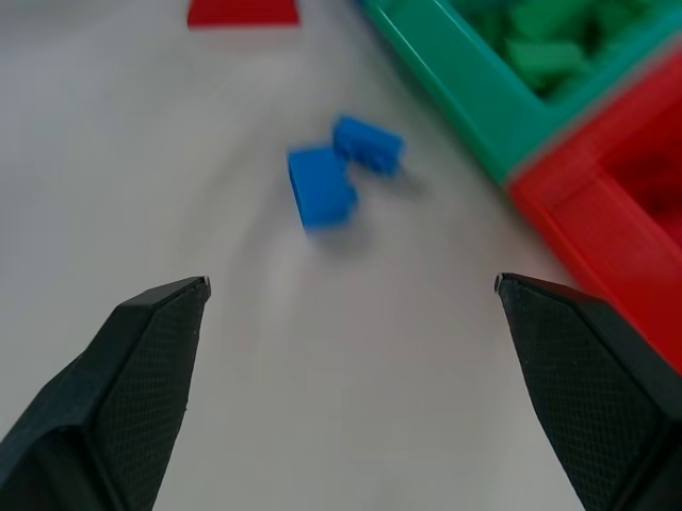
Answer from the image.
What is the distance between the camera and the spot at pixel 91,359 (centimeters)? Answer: 6.2 cm
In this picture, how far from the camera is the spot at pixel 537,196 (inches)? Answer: 5.7 in
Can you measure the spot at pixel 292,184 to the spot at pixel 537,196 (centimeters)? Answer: 9.4 cm
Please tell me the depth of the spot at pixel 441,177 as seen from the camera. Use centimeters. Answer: 18.7 cm
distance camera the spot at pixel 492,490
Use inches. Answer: 4.4 in
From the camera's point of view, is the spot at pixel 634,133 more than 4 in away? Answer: yes
